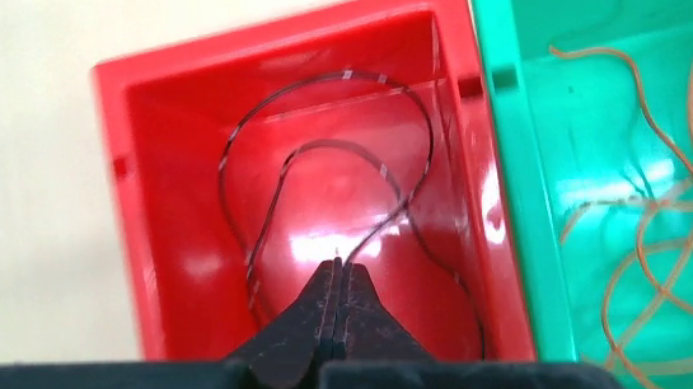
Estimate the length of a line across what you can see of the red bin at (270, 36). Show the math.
Actual size ≈ 11.7 cm
Opposite edges: (124, 235), (498, 164)
Size in the image = √((498 - 124)² + (235 - 164)²) = 381 px
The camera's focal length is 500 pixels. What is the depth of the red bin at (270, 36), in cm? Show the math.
Distance from the camera = focal length × actual size / size in the image = 500 × 11.7 / 381 = 15.4 cm
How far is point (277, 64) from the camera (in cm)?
16.1
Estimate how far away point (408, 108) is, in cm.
21.9
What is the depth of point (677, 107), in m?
0.202
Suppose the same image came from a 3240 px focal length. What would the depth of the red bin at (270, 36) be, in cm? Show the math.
Distance from the camera = focal length × actual size / size in the image = 3240 × 11.7 / 381 = 99.5 cm
